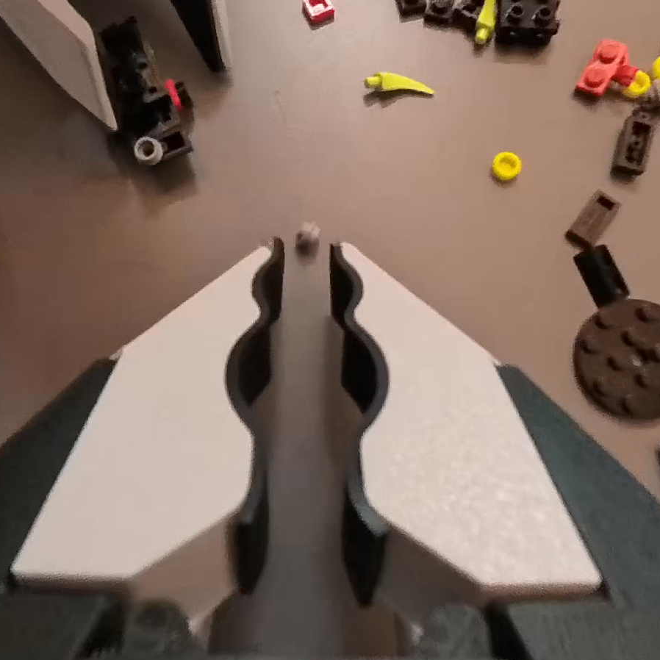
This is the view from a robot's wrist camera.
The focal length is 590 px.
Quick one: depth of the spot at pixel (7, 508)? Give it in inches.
Looks like 2.8 inches.
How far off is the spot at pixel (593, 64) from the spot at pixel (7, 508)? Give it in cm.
Just about 18.6 centimeters.
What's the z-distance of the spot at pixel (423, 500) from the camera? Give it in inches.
The camera is 2.9 inches from the spot at pixel (423, 500).
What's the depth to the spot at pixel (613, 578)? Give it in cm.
Estimated at 6.7 centimeters.
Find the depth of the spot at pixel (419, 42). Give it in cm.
The camera is 18.2 centimeters from the spot at pixel (419, 42).
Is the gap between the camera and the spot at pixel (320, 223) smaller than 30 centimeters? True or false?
true
